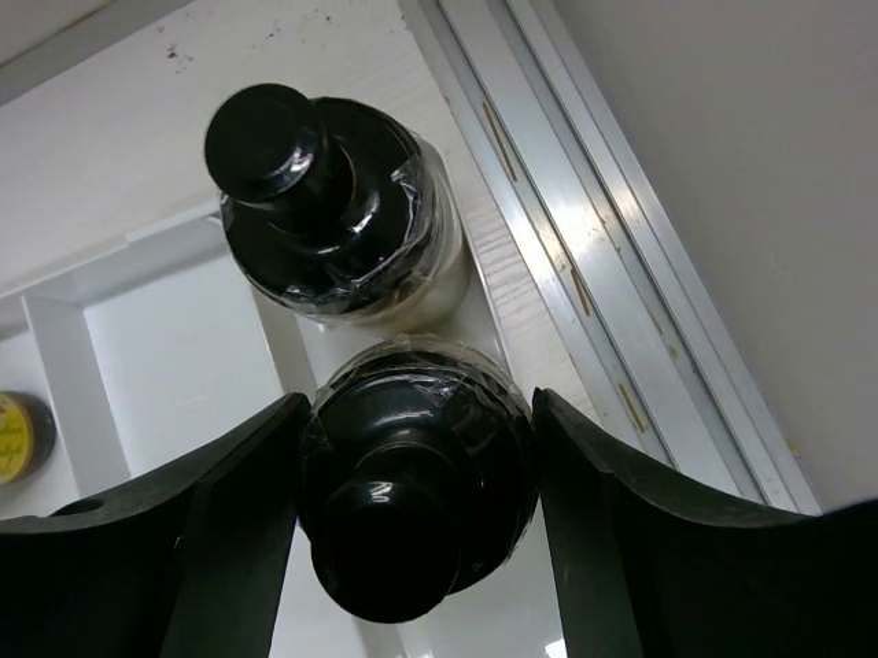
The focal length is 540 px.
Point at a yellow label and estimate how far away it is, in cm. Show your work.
Pixel: (17, 431)
Opposite edges: (16, 403), (16, 477)
Size in pixels = 477 - 403 = 74 px
True size: about 3.3 cm
Depth = focal length * true size / size in pixels = 540 * 3.3 / 74 = 24.1 cm
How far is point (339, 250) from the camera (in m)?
0.128
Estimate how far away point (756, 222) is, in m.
0.234
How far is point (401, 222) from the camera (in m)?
0.131
